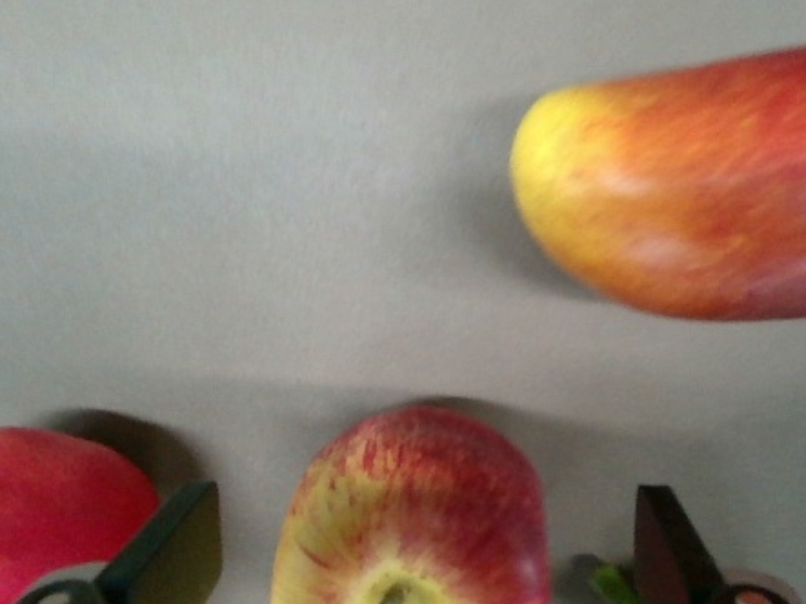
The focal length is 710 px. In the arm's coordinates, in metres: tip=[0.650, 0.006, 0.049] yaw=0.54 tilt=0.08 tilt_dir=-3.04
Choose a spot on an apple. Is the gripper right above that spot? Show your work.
Apple: at (412, 572)
Spot straight below the gripper: (427, 523)
Gap right in the picture ≈ -0.002 m
Gap up in the picture ≈ -0.007 m
Picture right, in the arm's axes = (cos(yaw), sin(yaw)) = (cos(0.54), sin(0.54)) = (0.858, 0.514)
Picture up, in the arm's axes = (-sin(yaw), cos(yaw)) = (-0.514, 0.858)
Move = gap right · picture right + gap up · picture up = -0.002 · (0.858, 0.514) + (-0.007) · (-0.514, 0.858) = (0.002, -0.007) m
Target = tip + move = (0.650, 0.006) + (0.002, -0.007) = (0.652, -0.001) m
Distance to move = √(0.002² + (-0.007)²) = 0.007 m
Lined up (within 0.02 m)? 0.007 < 0.02, so yes
